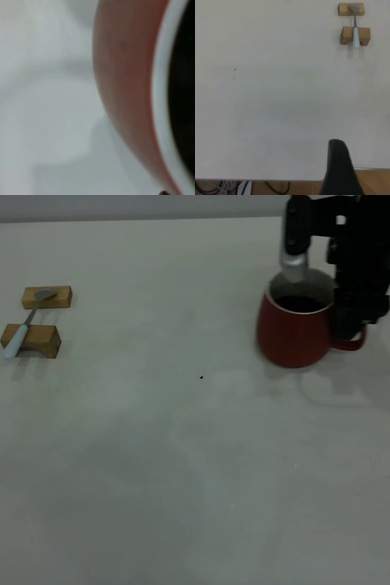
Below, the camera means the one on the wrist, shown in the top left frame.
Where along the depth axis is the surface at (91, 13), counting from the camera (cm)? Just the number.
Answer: 17.4
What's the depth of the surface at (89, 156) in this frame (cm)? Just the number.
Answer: 19.0
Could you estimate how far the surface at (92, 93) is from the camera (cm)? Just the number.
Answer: 18.2
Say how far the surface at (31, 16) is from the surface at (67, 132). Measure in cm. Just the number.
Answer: 5.6
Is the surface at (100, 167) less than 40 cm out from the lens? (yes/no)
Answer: Yes
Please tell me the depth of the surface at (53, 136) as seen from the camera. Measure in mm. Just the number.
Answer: 186
